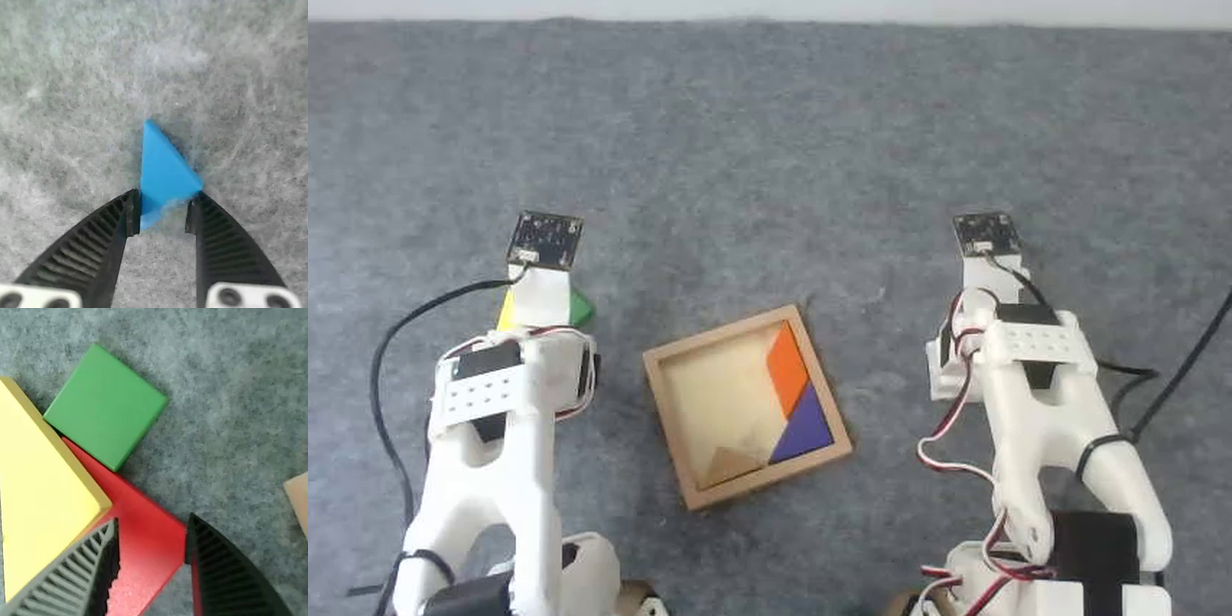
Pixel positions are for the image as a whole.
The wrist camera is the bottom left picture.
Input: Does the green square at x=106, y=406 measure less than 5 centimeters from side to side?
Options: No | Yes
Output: Yes
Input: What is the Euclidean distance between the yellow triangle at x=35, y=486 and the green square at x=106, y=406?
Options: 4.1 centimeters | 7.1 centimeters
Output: 4.1 centimeters
